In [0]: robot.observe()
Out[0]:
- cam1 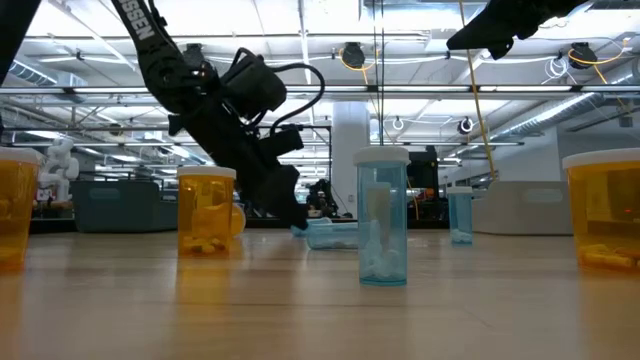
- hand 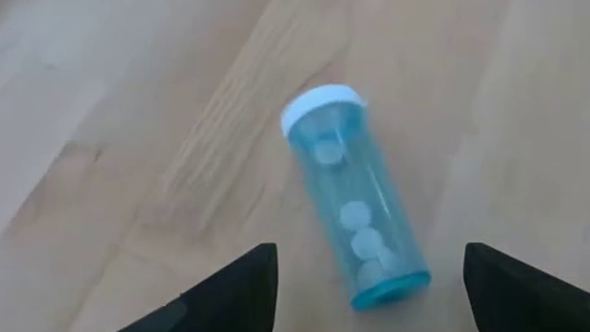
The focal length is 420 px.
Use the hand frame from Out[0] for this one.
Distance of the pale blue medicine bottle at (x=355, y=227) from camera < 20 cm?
yep

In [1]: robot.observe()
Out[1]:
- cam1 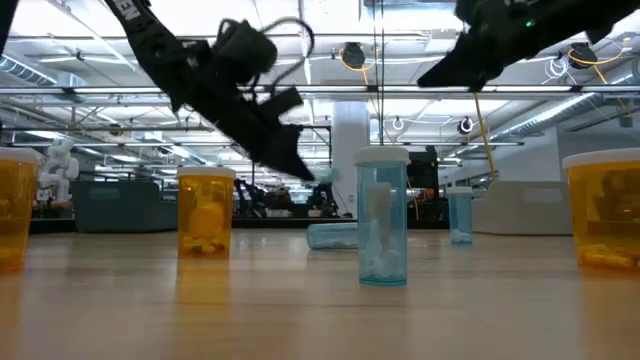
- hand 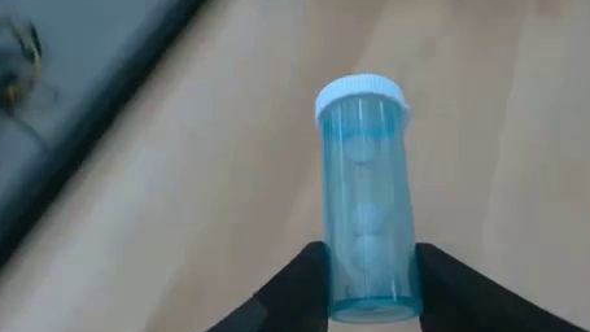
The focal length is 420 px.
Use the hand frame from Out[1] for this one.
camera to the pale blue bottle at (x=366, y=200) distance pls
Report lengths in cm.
approx. 9.7 cm

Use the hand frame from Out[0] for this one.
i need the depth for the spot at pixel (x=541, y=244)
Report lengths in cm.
approx. 11.3 cm

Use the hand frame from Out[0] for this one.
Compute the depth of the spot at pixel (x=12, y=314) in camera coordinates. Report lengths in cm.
approx. 14.1 cm

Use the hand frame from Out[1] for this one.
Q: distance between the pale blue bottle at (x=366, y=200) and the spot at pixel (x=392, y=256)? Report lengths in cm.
approx. 1.5 cm

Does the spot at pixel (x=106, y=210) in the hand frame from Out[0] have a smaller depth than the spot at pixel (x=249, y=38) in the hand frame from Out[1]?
yep

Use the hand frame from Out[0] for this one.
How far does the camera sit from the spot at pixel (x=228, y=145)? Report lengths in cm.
approx. 15.4 cm

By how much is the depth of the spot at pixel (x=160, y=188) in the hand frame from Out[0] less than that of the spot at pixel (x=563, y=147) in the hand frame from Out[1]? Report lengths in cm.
4.3 cm

